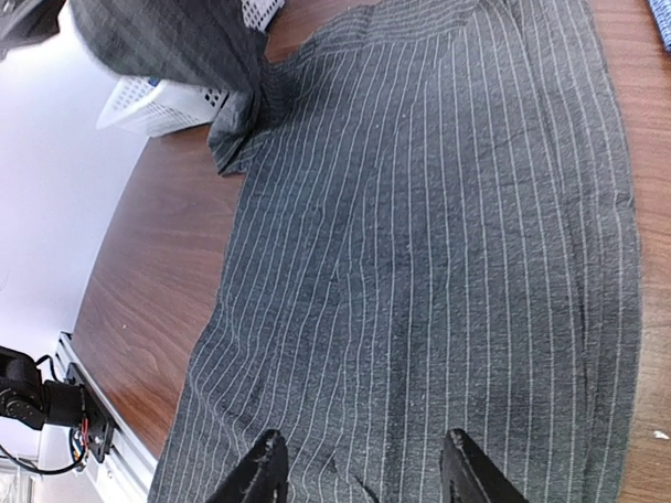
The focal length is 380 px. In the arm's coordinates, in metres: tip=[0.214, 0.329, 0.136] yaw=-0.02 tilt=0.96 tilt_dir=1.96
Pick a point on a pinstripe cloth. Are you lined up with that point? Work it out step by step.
Pinstripe cloth: pixel (433, 263)
Spot straight below the gripper: (469, 428)
Offset right in the picture ≈ -0.013 m
Offset up in the picture ≈ 0.100 m
Picture right, in the arm's axes = (cos(yaw), sin(yaw)) = (cos(-0.02), sin(-0.02)) = (1.000, -0.020)
Picture up, in the arm's axes = (-sin(yaw), cos(yaw)) = (0.020, 1.000)
Move = offset right × picture right + offset up × picture up = -0.013 × (1.000, -0.020) + 0.100 × (0.020, 1.000) = (-0.011, 0.100) m
New position = tip + move = (0.214, 0.329) + (-0.011, 0.100) = (0.203, 0.429) m
Distance to move = √((-0.011)² + 0.100²) = 0.101 m
Lined up (within 0.02 m)? 0.101 ≥ 0.02, so no
